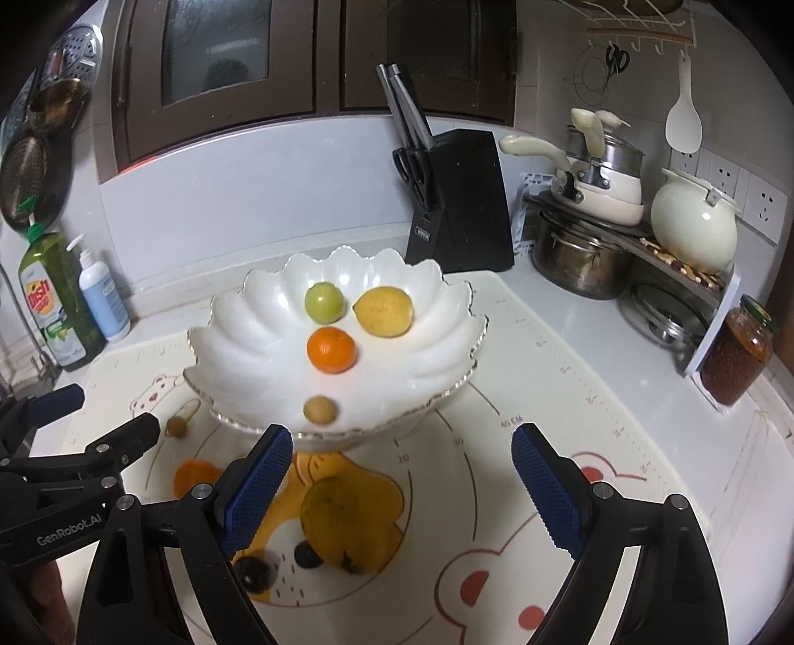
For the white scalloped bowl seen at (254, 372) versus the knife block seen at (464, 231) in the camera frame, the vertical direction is down.
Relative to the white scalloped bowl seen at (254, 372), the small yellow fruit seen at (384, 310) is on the right in the image.
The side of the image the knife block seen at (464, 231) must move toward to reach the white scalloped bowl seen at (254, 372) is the left.
